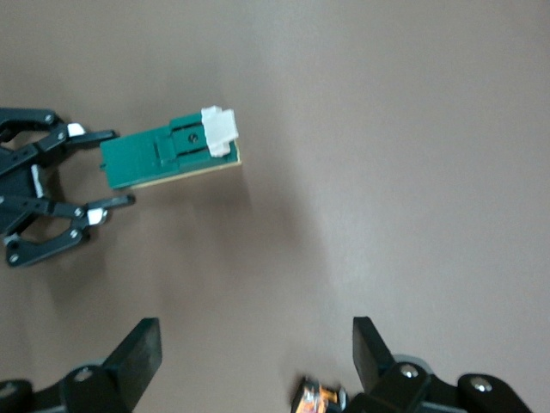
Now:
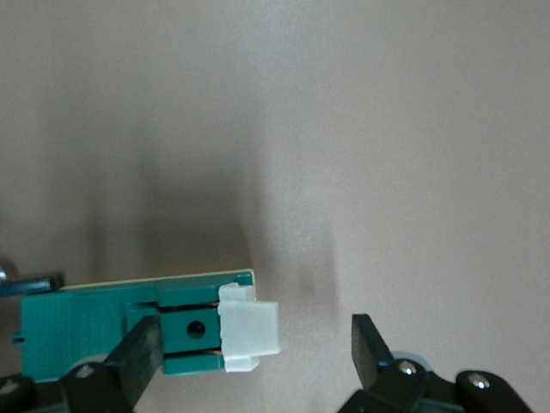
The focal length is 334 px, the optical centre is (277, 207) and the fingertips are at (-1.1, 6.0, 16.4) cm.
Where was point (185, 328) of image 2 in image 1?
[187, 138]
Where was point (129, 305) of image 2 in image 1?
[157, 138]
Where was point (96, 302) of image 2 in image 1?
[139, 139]
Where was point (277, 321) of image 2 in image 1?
[233, 118]
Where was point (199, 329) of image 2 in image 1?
[194, 137]
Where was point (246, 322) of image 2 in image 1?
[217, 124]
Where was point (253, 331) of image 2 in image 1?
[221, 128]
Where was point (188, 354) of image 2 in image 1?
[190, 152]
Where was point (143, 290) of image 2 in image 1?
[163, 129]
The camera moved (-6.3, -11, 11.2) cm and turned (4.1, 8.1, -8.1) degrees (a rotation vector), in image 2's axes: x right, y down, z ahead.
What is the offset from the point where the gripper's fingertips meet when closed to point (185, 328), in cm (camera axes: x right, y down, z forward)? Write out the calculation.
Same point in image 1: (187, 138)
Lens distortion: small
Without the rotation = (187, 138) rotated by (-4.1, -8.1, 8.1) degrees = (145, 144)
Disparity in y = 144 - 328 = -184 px
Pixels from centre = 144 - 207 = -63 px
Depth = (focal length * move down - pixels from centre * move ahead) / disparity = (334 * (-11) - (-63) * 11.2) / (-184) = (-3674 - (-705.6)) / (-184) = -2968.4 / (-184) = 16.1 cm
Right of the camera = (x - centre x) * depth / focal length = (185 - 277) * 16.1 / 334 = -4.4 cm
Down from the camera = (y - centre y) * depth / focal length = (328 - 207) * 16.1 / 334 = 5.8 cm
From the fingertips = (right, down, depth) - fingertips = (-4.4, 5.8, 16.1) - (-1.1, 6.0, 16.4) = (-3.3, -0.2, -0.3) cm
Between the fingers? maybe
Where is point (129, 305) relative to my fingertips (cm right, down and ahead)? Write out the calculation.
Same point in image 1: (157, 138)
Lens distortion: small
Without the rotation = (157, 138) rotated by (-4.1, -8.1, 8.1) degrees = (113, 139)
Disparity in y = 139 - 305 = -166 px
Pixels from centre = 139 - 207 = -68 px
Depth = (focal length * move down - pixels from centre * move ahead) / disparity = (334 * (-11) - (-68) * 11.2) / (-166) = (-3674 - (-761.6)) / (-166) = -2912.4 / (-166) = 17.5 cm
Right of the camera = (x - centre x) * depth / focal length = (129 - 277) * 17.5 / 334 = -7.8 cm
Down from the camera = (y - centre y) * depth / focal length = (305 - 207) * 17.5 / 334 = 5.1 cm
From the fingertips = (right, down, depth) - fingertips = (-7.8, 5.1, 17.5) - (-1.1, 6.0, 16.4) = (-6.7, -0.9, 1.1) cm
Between the fingers? no
